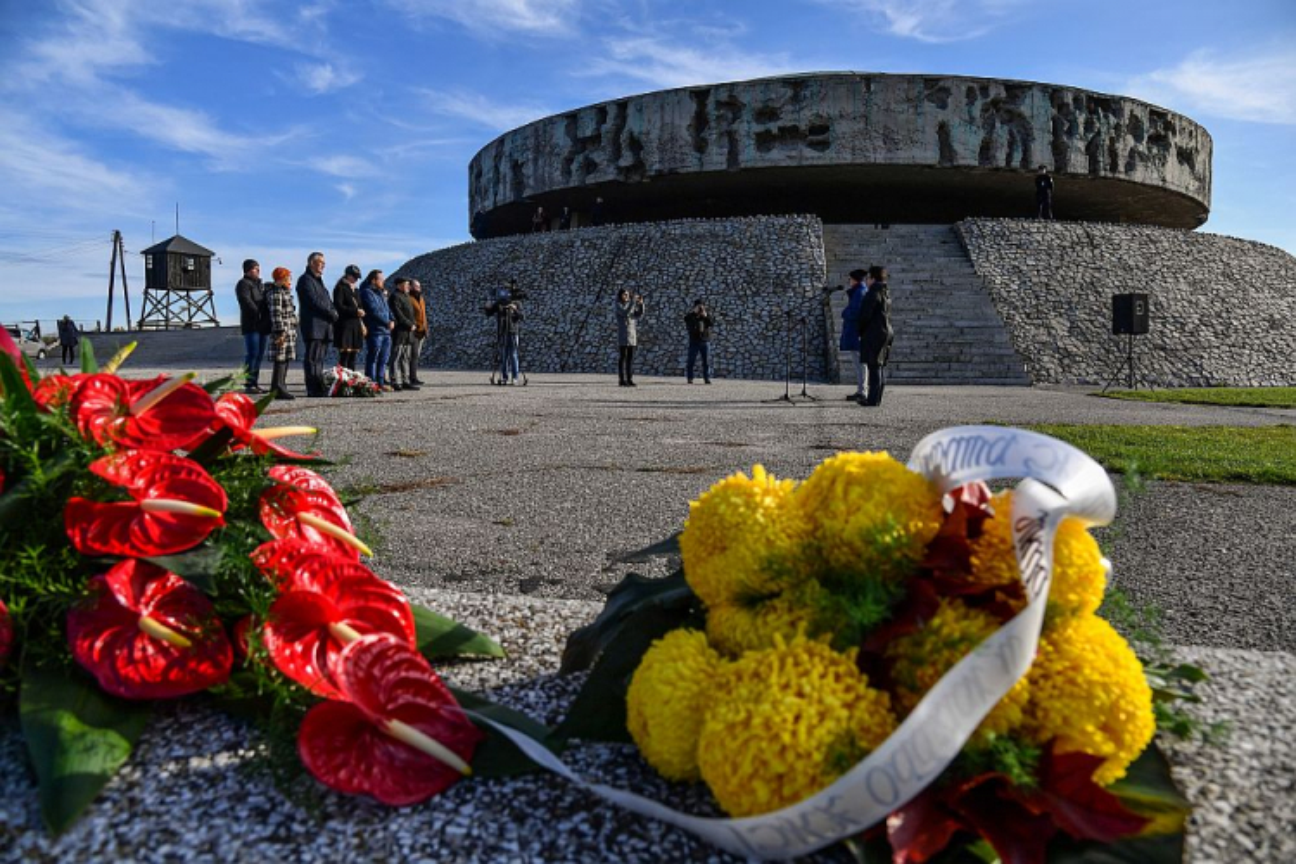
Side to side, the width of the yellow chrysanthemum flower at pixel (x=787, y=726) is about 116 millimeters.
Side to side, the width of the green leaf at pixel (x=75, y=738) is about 74 millimeters.
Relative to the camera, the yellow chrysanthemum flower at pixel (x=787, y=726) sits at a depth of 750 millimeters.
